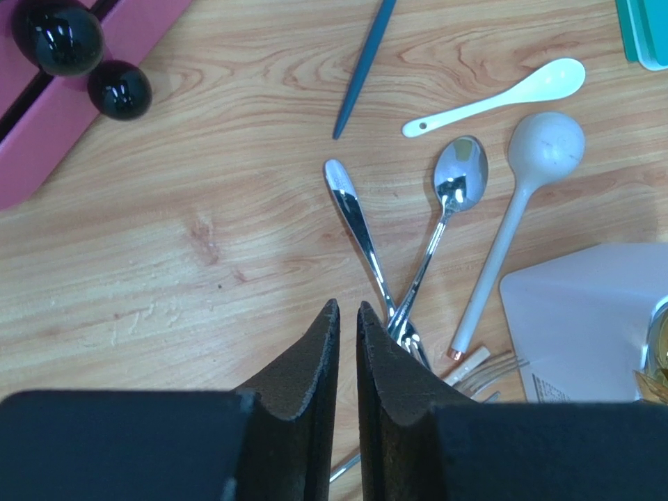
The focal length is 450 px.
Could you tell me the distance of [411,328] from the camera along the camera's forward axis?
0.978 ft

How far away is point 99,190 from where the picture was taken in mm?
273

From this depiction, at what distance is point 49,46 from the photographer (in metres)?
0.174

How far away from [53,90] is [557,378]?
0.998 ft

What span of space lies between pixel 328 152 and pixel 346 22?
0.275 feet

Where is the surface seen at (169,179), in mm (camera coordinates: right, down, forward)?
(-100, -43, 278)

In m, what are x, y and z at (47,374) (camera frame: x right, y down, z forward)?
(-0.171, 0.074, 0.273)

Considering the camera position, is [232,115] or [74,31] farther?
[232,115]

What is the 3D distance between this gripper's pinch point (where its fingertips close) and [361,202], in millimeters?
153

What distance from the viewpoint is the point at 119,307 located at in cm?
27.7

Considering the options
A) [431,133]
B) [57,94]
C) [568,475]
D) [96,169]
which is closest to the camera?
[568,475]

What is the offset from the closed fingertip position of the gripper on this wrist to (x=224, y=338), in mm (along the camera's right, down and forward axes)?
(-73, 35, 136)

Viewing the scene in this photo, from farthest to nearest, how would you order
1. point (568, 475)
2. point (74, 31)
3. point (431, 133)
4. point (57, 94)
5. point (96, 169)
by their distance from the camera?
point (431, 133), point (96, 169), point (57, 94), point (74, 31), point (568, 475)

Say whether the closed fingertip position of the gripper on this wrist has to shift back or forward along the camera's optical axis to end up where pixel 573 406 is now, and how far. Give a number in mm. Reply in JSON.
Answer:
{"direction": "back", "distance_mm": 116}

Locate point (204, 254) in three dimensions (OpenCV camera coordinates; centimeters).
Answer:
(-7.9, 0.2, 28.2)

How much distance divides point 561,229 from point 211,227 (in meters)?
0.236

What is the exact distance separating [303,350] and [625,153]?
31.7 cm

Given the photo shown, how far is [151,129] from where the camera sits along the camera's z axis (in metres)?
0.276

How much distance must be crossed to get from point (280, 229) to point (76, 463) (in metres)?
0.258

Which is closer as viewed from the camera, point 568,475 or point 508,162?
point 568,475

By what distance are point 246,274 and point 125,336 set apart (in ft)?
0.267

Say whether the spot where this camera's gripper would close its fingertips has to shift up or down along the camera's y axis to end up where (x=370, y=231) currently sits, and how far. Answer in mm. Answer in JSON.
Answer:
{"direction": "up", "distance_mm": 33}

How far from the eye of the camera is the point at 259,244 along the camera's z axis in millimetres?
286

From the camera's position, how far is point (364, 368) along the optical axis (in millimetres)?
97

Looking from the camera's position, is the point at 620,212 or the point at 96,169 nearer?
the point at 96,169

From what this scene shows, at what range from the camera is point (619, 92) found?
0.313 meters

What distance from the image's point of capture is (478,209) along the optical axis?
11.90 inches
